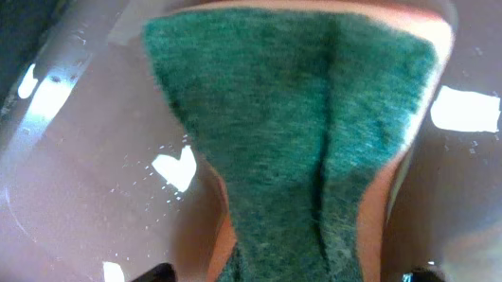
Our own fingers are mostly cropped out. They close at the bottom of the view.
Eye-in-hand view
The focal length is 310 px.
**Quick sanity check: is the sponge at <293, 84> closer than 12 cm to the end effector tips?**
Yes.

